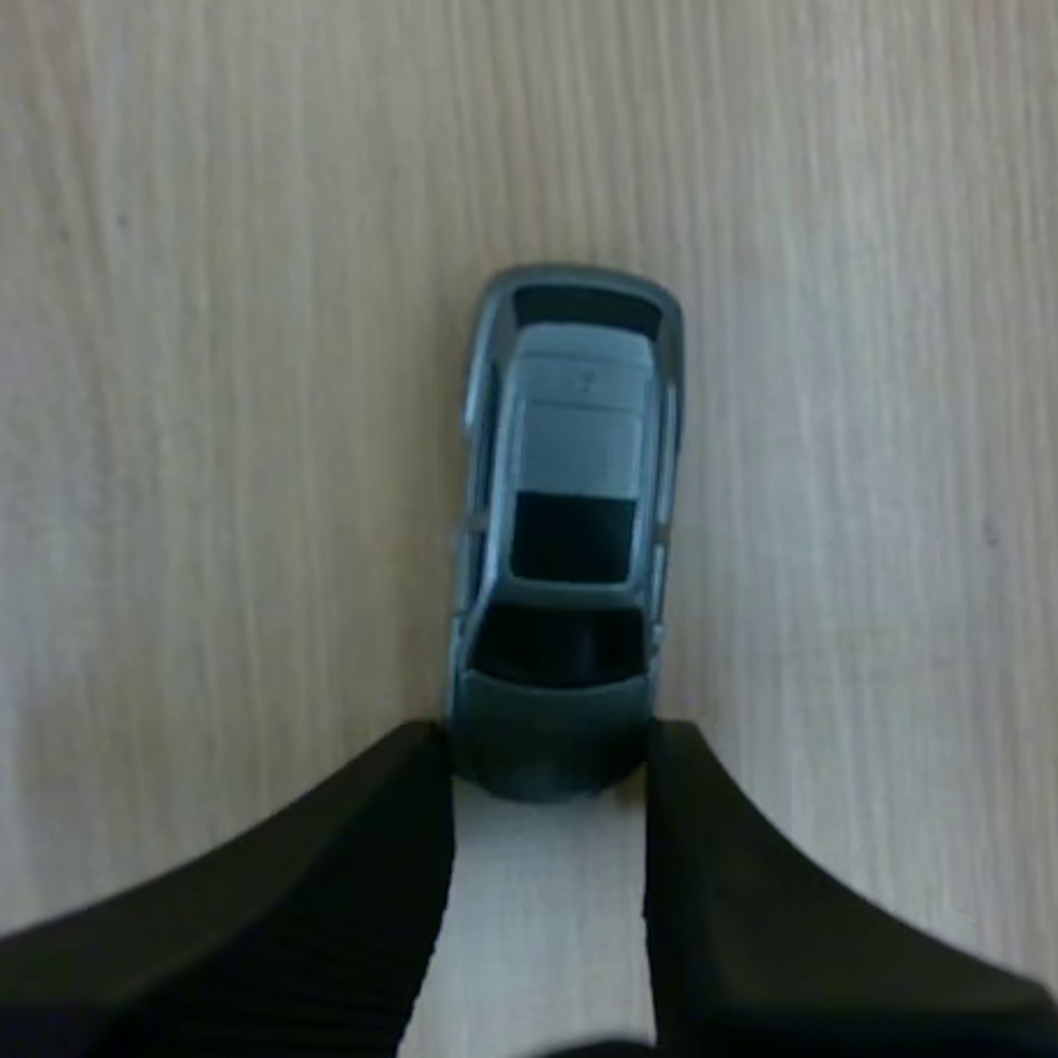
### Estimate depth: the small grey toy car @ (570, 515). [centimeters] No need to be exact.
Roughly 11 cm from the viewpoint.

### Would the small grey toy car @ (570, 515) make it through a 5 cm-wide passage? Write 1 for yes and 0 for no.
1

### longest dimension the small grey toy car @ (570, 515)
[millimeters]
About 69 mm.

